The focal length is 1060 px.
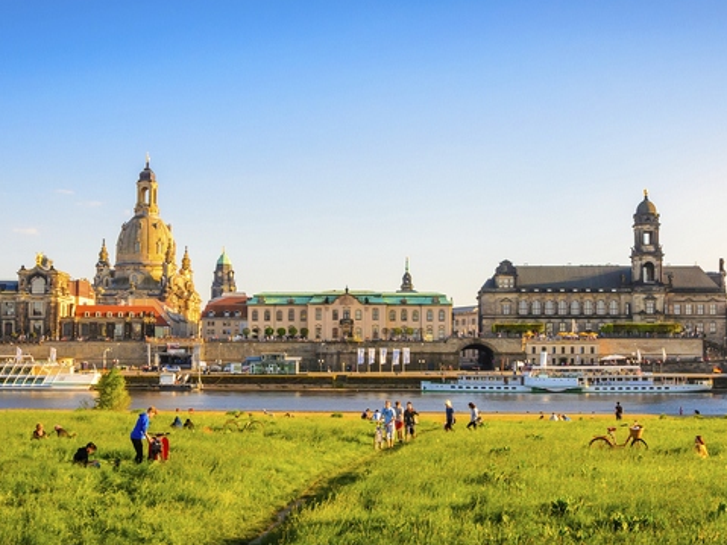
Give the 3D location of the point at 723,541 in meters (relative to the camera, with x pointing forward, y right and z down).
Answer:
(14.94, 5.15, 3.85)

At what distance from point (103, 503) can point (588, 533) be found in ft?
28.4

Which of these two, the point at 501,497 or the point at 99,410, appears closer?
the point at 501,497

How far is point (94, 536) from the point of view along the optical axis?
1636 cm

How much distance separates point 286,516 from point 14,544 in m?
5.21

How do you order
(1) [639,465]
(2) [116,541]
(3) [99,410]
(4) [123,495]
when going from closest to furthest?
(2) [116,541]
(4) [123,495]
(1) [639,465]
(3) [99,410]

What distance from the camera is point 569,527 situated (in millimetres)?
16247

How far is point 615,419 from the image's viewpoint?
45750mm

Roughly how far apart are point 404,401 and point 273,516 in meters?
60.4

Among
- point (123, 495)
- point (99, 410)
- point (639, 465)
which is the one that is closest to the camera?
point (123, 495)

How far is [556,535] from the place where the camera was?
615 inches

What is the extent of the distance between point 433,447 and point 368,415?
614 inches

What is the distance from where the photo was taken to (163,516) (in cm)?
1800

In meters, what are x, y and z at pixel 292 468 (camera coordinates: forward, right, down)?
(25.02, -1.67, 4.62)

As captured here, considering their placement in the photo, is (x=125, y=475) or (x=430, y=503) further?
(x=125, y=475)

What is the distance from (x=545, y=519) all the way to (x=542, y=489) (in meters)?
3.34

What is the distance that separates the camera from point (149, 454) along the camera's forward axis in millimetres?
24462

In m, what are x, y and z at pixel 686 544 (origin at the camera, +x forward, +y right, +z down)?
(14.79, 4.58, 3.85)

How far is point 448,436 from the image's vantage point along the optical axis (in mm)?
33362

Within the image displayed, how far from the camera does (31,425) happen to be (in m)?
35.4

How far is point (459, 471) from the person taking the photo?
2281 cm

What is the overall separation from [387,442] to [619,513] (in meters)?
16.1

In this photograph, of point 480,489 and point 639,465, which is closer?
point 480,489
